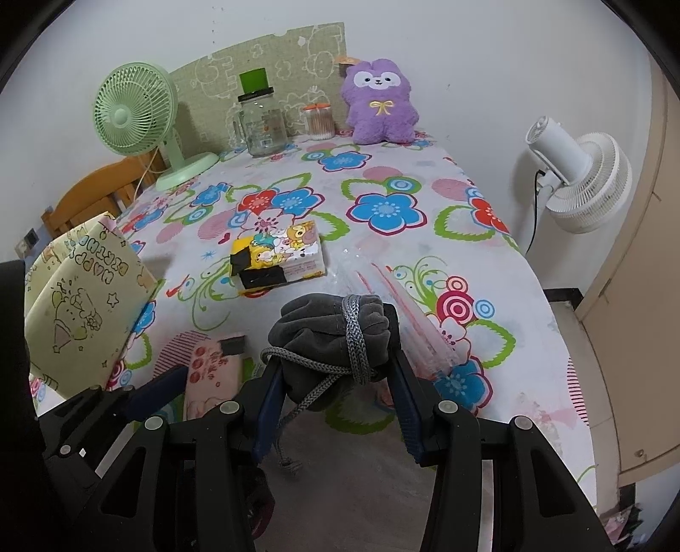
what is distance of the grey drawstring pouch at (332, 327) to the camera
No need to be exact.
I'd estimate 112 mm.

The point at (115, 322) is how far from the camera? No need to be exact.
168 mm or so.

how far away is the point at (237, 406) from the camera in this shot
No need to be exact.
Maybe 76 mm.

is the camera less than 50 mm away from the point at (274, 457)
Nope

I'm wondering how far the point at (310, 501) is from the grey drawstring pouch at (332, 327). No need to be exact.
approx 91 mm

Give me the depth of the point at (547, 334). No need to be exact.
About 140 mm from the camera.

